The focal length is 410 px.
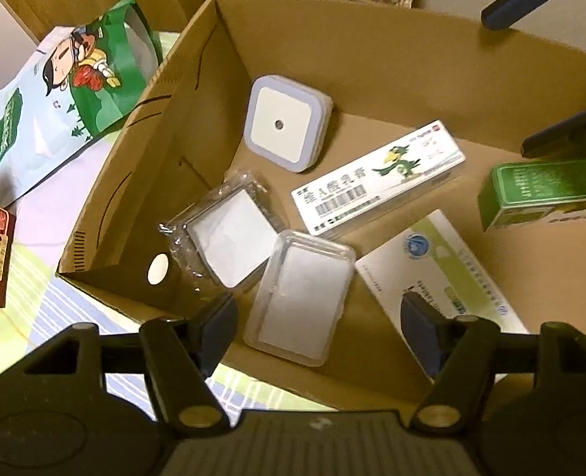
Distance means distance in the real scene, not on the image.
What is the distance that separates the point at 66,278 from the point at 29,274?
21.4cm

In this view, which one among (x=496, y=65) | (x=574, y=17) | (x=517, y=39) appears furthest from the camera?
(x=574, y=17)

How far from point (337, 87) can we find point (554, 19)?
67.9 cm

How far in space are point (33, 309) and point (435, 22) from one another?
0.421 meters

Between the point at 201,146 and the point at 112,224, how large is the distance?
10.0 cm

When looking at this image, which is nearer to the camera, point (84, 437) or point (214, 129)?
point (84, 437)

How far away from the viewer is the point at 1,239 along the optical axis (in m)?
0.356

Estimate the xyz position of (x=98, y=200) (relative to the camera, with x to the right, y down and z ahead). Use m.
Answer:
(-0.110, -0.019, 0.212)

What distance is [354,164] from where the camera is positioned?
290 millimetres

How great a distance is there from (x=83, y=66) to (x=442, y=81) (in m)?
0.330

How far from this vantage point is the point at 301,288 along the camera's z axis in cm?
29.2

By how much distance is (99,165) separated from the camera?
0.378 meters

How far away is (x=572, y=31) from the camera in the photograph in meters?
0.627

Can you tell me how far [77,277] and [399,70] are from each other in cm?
24.5

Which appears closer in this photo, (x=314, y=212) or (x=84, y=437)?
(x=84, y=437)

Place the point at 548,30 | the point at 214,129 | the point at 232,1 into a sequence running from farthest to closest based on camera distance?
the point at 548,30 > the point at 214,129 > the point at 232,1

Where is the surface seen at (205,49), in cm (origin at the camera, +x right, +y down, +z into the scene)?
(-6.3, -12.9, 25.8)

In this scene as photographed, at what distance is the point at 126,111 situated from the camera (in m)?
0.358

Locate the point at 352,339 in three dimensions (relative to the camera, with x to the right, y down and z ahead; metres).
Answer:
(0.041, 0.071, 0.277)

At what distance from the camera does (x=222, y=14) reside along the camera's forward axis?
0.259 metres

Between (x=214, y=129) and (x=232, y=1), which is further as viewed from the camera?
(x=214, y=129)

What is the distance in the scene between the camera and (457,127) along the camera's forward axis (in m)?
0.293

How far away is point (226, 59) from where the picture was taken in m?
0.287
